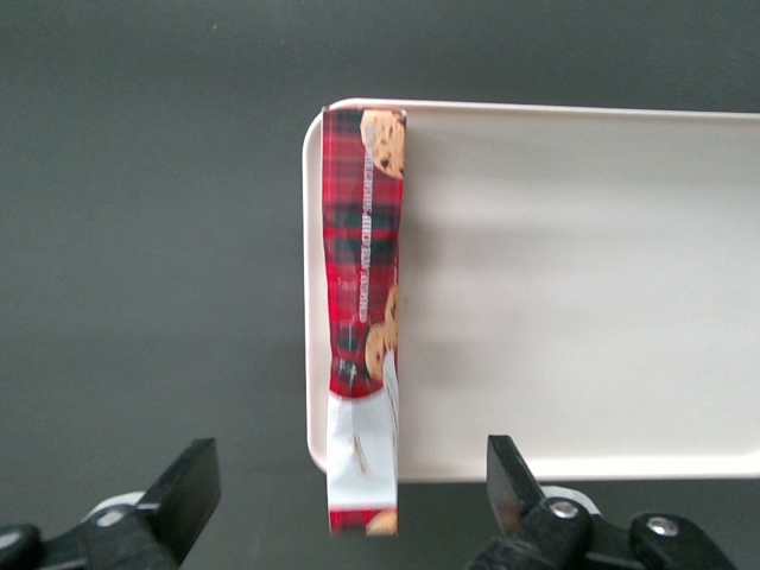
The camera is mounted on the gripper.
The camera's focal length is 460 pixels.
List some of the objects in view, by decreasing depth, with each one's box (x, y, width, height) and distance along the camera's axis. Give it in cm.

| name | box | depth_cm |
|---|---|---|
| white rectangular tray | [303, 100, 457, 381] | 32.9 |
| red plaid cookie package | [322, 108, 84, 426] | 23.3 |

